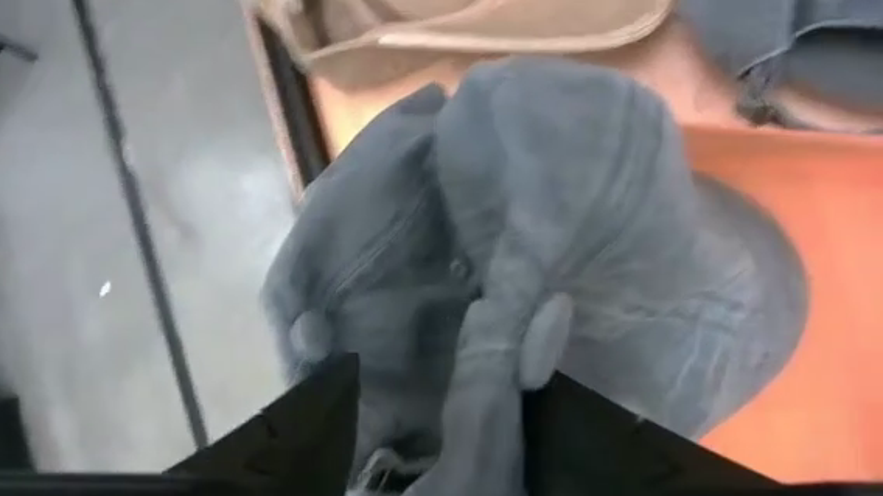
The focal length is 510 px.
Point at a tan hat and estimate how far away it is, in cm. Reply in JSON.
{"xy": [359, 41], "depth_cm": 27.2}
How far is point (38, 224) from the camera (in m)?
2.037
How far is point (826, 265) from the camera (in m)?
0.230
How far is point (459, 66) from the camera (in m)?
0.290
